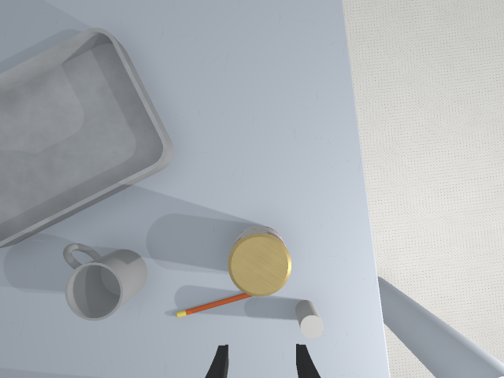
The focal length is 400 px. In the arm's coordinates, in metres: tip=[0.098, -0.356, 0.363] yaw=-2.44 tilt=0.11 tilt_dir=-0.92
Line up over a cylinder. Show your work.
Cylinder: at (309, 319)
Spot straight below the gripper: (259, 252)
Offset right in the image: about 0.061 m
Offset up in the image: about -0.092 m
Image right, in the arm's axes = (cos(yaw), sin(yaw)) = (cos(-2.44), sin(-2.44)) = (-0.764, -0.645)
Image up, in the arm's axes = (-sin(yaw), cos(yaw)) = (0.645, -0.764)
Move = offset right * image right + offset up * image up = 0.061 * (-0.764, -0.645) + (-0.092) * (0.645, -0.764) = (-0.106, 0.031) m
New position = tip + move = (0.098, -0.356) + (-0.106, 0.031) = (-0.008, -0.325) m
Length of the move = sqrt((-0.106)^2 + 0.031^2) = 0.110 m
Lined up already (within 0.02 m)? 0.110 >= 0.02, so no
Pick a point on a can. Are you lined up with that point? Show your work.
Can: at (259, 261)
Spot straight below the gripper: (259, 252)
Offset right in the image: about 0.000 m
Offset up in the image: about -0.011 m
Image right, in the arm's axes = (cos(yaw), sin(yaw)) = (cos(-2.44), sin(-2.44)) = (-0.764, -0.645)
Image up, in the arm's axes = (-sin(yaw), cos(yaw)) = (0.645, -0.764)
Move = offset right * image right + offset up * image up = 0.000 * (-0.764, -0.645) + (-0.011) * (0.645, -0.764) = (-0.007, 0.008) m
New position = tip + move = (0.098, -0.356) + (-0.007, 0.008) = (0.091, -0.348) m
Length of the move = sqrt((-0.007)^2 + 0.008^2) = 0.011 m
Lined up (within 0.02 m)? 0.011 < 0.02, so yes
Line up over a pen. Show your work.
Pen: at (213, 305)
Spot straight below the gripper: (259, 252)
Offset right in the image: about -0.067 m
Offset up in the image: about -0.090 m
Image right, in the arm's axes = (cos(yaw), sin(yaw)) = (cos(-2.44), sin(-2.44)) = (-0.764, -0.645)
Image up, in the arm's axes = (-sin(yaw), cos(yaw)) = (0.645, -0.764)
Move = offset right * image right + offset up * image up = -0.067 * (-0.764, -0.645) + (-0.090) * (0.645, -0.764) = (-0.007, 0.112) m
New position = tip + move = (0.098, -0.356) + (-0.007, 0.112) = (0.091, -0.244) m
Length of the move = sqrt((-0.007)^2 + 0.112^2) = 0.112 m
Lined up already (within 0.02 m)? 0.112 >= 0.02, so no
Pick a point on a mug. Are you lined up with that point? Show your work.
Mug: at (99, 283)
Spot straight below the gripper: (259, 252)
Offset right in the image: about -0.224 m
Offset up in the image: about -0.056 m
Image right, in the arm's axes = (cos(yaw), sin(yaw)) = (cos(-2.44), sin(-2.44)) = (-0.764, -0.645)
Image up, in the arm's axes = (-sin(yaw), cos(yaw)) = (0.645, -0.764)
Move = offset right * image right + offset up * image up = -0.224 * (-0.764, -0.645) + (-0.056) * (0.645, -0.764) = (0.135, 0.187) m
New position = tip + move = (0.098, -0.356) + (0.135, 0.187) = (0.233, -0.169) m
Length of the move = sqrt(0.135^2 + 0.187^2) = 0.231 m
Lined up (within 0.02 m)? 0.231 >= 0.02, so no
